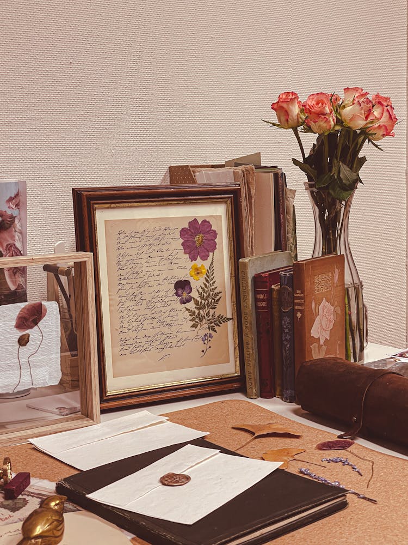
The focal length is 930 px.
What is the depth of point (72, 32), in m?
1.410
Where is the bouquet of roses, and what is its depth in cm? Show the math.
Location: (335, 134)
Opposite edges: (293, 159), (393, 112)
Size in the image = √((393 - 293)² + (159 - 112)²) = 110 px
Actual size ≈ 15.4 cm
Depth = focal length · actual size / size in the image = 930 · 15.4 / 110 = 130.2 cm
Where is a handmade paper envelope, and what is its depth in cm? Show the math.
Location: (189, 495)
Opposite edges: (89, 497), (280, 464)
Size in the image = √((280 - 89)² + (497 - 464)²) = 194 px
Actual size ≈ 20.2 cm
Depth = focal length · actual size / size in the image = 930 · 20.2 / 194 = 96.8 cm
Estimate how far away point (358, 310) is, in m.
1.373
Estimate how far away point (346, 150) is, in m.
1.329
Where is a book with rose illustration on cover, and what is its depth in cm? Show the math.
Location: (319, 308)
Opposite edges: (317, 357), (320, 257)
Size in the image = √((320 - 317)² + (357 - 257)²) = 100 px
Actual size ≈ 13.6 cm
Depth = focal length · actual size / size in the image = 930 · 13.6 / 100 = 126.5 cm
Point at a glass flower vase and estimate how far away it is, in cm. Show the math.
Location: (339, 243)
Opposite edges: (313, 183), (363, 359)
Size in the image = √((363 - 313)² + (359 - 183)²) = 183 px
Actual size ≈ 26.6 cm
Depth = focal length · actual size / size in the image = 930 · 26.6 / 183 = 135.2 cm
